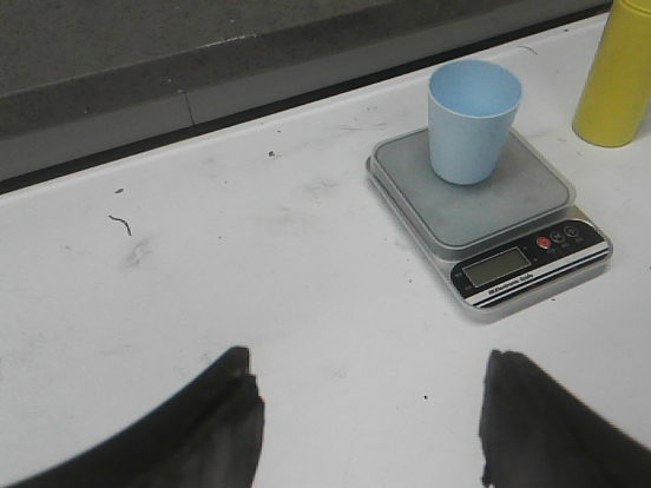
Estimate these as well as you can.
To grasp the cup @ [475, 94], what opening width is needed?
Approximately 0.067 metres.

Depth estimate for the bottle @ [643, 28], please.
0.497 metres, roughly.

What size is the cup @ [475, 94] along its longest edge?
About 0.100 metres.

